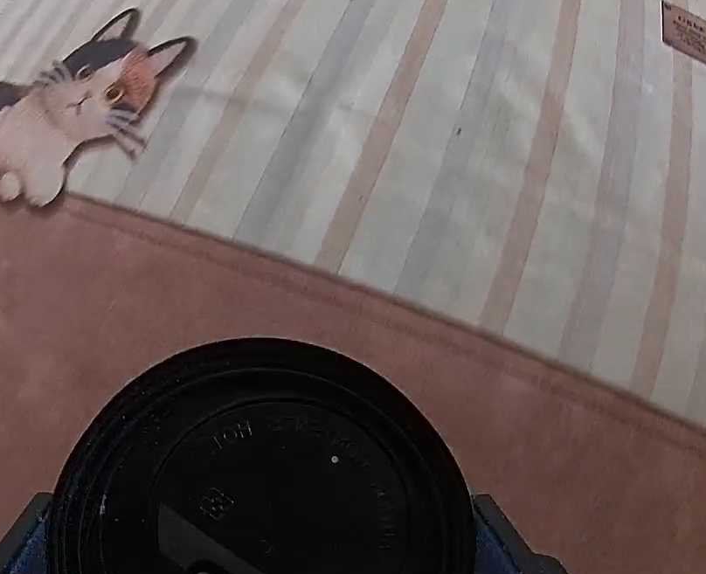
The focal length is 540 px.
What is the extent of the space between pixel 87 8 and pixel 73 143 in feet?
0.454

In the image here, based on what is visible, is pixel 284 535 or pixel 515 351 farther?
pixel 515 351

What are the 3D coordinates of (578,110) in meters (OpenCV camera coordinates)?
(0.127, -0.099, 0.271)

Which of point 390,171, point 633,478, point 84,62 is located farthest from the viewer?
point 84,62

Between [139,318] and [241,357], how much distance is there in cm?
16.9

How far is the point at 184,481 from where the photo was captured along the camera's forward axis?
10.1 cm

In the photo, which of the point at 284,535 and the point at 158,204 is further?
the point at 158,204

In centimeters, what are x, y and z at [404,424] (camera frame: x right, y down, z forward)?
(1.1, 2.8, 11.2)

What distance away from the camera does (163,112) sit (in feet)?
0.976

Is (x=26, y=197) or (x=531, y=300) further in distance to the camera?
(x=26, y=197)

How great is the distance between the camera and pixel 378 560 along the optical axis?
101 mm

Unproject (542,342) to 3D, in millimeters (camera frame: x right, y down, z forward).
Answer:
(87, 23, 236)

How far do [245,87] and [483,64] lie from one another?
13.7cm

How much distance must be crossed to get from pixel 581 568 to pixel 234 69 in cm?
32.0

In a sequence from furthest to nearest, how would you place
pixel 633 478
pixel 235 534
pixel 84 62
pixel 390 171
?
pixel 84 62 → pixel 390 171 → pixel 633 478 → pixel 235 534

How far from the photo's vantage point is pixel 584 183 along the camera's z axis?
0.257 metres

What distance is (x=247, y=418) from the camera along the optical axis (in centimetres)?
10.8

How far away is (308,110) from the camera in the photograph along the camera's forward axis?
28.5 cm

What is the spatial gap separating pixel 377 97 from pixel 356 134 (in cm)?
2.7

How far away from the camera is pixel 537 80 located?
0.916 feet

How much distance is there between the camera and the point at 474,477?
0.727 ft

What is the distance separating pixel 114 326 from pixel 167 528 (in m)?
0.186

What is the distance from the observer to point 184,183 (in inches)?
11.02
